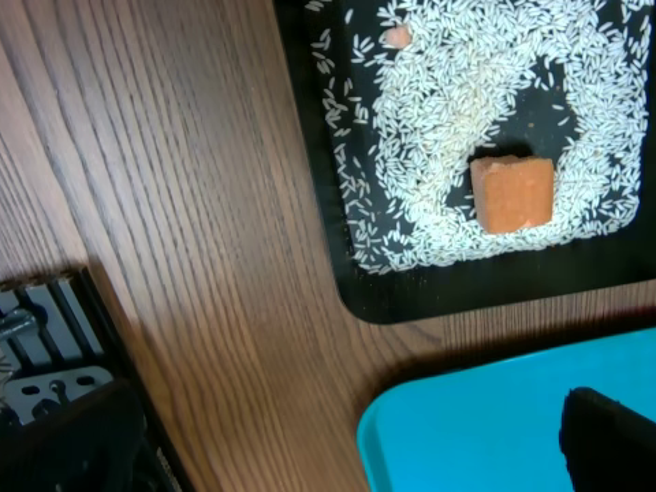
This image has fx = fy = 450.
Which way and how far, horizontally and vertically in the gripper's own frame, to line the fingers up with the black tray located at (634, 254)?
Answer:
168 millimeters right and 47 millimeters down
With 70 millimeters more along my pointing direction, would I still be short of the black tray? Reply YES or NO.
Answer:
YES
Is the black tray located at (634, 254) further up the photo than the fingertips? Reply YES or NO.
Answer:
YES
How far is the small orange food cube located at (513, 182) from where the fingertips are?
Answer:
164 millimeters
